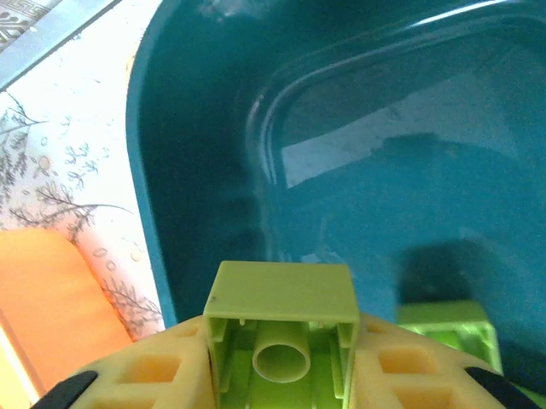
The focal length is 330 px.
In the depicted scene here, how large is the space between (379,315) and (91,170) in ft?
0.582

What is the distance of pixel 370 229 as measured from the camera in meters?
0.142

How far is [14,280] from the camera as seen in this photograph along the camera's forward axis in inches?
6.17

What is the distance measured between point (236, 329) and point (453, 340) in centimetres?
8.0

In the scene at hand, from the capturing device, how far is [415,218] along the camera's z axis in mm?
136

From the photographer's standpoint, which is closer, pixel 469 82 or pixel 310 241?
pixel 469 82

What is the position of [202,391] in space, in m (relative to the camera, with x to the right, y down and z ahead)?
(-0.013, 0.033, 0.058)

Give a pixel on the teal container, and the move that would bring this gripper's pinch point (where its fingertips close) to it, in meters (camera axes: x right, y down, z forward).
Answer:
(192, 145), offset (-0.033, -0.058, 0.032)

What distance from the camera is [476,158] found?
0.413 ft

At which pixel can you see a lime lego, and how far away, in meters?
[281,295], 0.077 meters

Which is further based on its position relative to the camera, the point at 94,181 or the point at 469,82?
the point at 94,181

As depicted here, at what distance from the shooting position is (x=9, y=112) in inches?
8.51

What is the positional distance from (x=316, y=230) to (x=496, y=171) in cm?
7.4

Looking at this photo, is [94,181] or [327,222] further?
[94,181]

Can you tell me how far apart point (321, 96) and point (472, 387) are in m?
0.116

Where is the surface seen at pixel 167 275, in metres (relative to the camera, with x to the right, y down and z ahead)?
(-0.035, 0.023, 0.108)

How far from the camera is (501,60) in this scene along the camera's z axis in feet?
0.388

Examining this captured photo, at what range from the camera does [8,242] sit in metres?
0.173

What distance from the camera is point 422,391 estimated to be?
5.8 cm
